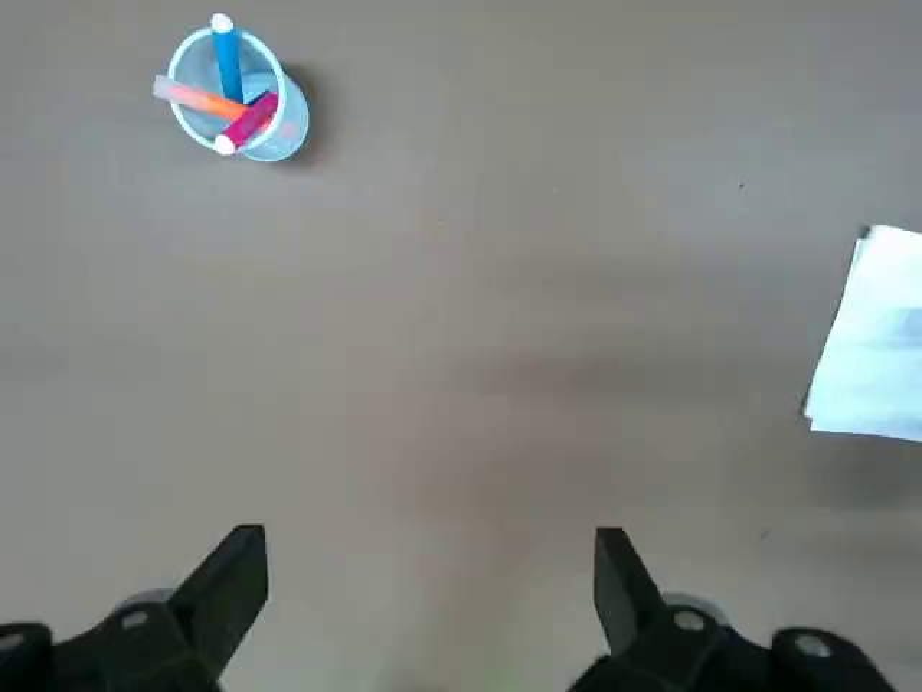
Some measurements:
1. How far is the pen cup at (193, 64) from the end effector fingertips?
45 centimeters.
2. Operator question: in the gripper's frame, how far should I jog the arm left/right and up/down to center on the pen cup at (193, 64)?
Left by 21 centimeters and up by 24 centimeters.
